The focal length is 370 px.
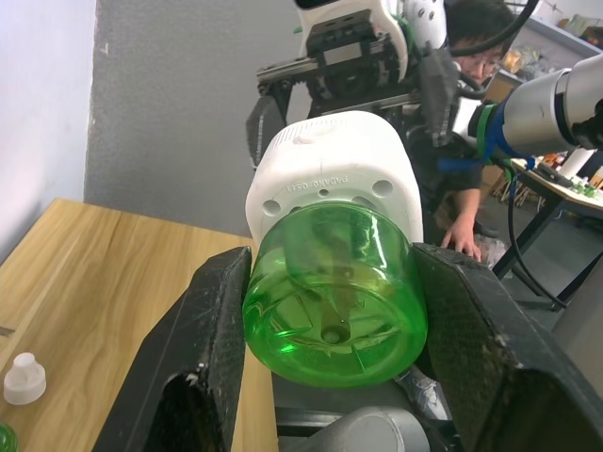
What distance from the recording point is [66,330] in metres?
0.344

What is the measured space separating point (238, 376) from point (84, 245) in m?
0.443

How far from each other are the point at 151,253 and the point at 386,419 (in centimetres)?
33.6

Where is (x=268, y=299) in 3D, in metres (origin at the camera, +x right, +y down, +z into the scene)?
(-0.008, 0.017, 0.083)

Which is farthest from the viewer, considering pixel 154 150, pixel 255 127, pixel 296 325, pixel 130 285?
pixel 154 150

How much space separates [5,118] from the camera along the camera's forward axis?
382 mm

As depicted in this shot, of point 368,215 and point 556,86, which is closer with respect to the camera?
point 368,215

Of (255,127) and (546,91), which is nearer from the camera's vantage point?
(255,127)

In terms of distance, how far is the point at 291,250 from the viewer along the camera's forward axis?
0.087 m

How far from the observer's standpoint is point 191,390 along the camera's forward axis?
0.190ft

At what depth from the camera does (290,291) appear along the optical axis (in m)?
0.082

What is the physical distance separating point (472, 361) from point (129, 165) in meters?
0.750

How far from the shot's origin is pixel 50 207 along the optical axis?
48.7 centimetres

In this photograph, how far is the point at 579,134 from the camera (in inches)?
11.25

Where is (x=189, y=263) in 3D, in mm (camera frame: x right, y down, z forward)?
(-145, 48, 481)

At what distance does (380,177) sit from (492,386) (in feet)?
0.202

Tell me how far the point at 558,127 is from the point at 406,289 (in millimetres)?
300

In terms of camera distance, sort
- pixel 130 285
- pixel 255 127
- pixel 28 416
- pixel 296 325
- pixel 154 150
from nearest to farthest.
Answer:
pixel 296 325 → pixel 255 127 → pixel 28 416 → pixel 130 285 → pixel 154 150

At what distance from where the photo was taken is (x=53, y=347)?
12.87 inches

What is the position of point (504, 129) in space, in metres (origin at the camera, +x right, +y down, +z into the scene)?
(0.184, -0.088, 0.332)

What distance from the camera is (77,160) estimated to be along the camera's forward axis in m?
0.630

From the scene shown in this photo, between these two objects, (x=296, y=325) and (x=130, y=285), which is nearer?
(x=296, y=325)

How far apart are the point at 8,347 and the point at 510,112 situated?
0.485 m
